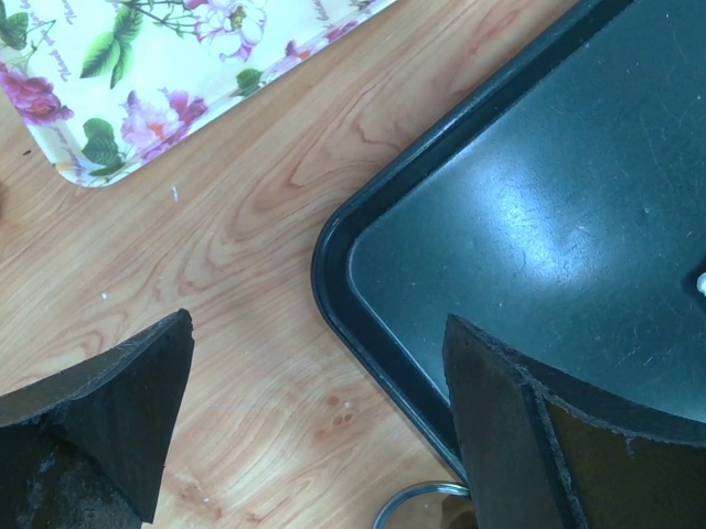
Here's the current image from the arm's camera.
Depth to the surface at (606, 203), please.
22.6 centimetres
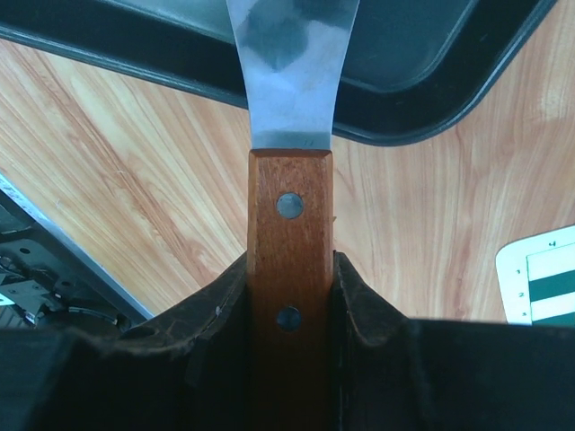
Depth to the spatula near (290, 180), please.
9.7 centimetres
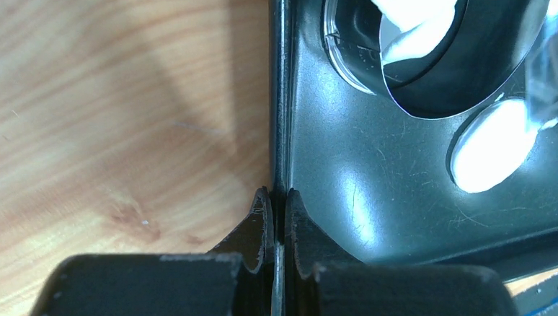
Depth to the surface at (505, 267), please.
23.0 centimetres
